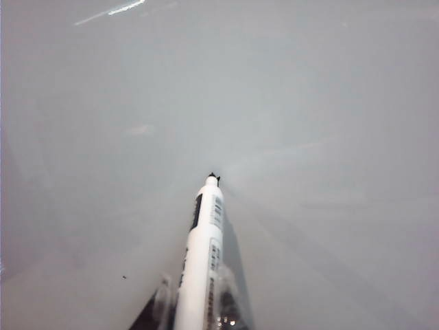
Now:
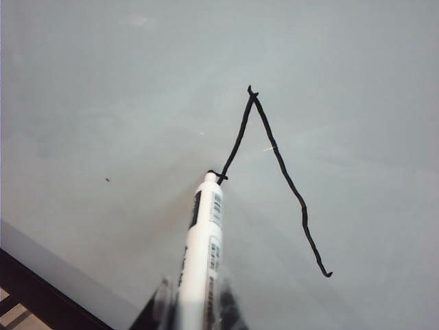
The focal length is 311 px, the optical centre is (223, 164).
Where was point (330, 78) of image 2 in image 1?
[273, 151]
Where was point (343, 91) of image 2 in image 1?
[286, 159]
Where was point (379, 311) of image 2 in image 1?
out of view
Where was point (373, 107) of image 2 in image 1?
[311, 166]
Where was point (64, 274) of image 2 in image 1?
out of view
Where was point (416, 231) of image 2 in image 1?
[386, 261]
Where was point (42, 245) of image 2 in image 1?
out of view
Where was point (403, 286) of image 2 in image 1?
[399, 316]
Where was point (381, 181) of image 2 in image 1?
[341, 223]
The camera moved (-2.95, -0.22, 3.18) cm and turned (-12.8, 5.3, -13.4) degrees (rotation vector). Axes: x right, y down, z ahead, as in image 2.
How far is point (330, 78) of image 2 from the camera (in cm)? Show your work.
In image 1: (273, 151)
Lens distortion: small
With the camera's turn undone = (273, 151) rotated by (12.8, -5.3, 13.4) degrees = (255, 90)
Shift in x = 255 - 330 = -75 px
Pixels from centre = 255 - 223 = 32 px
Depth = (focal length * move right - pixels from centre * move ahead) / shift = (311 * (-2.95) - 32 * 3.18) / (-75) = (-917.45 - 101.76) / (-75) = -1019.21 / (-75) = 13.6 cm
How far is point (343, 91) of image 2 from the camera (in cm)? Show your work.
In image 1: (286, 159)
Lens distortion: small
With the camera's turn undone = (286, 159) rotated by (12.8, -5.3, 13.4) degrees = (265, 101)
Shift in x = 265 - 343 = -78 px
Pixels from centre = 265 - 223 = 42 px
Depth = (focal length * move right - pixels from centre * move ahead) / shift = (311 * (-2.95) - 42 * 3.18) / (-78) = (-917.45 - 133.56) / (-78) = -1051.01 / (-78) = 13.5 cm
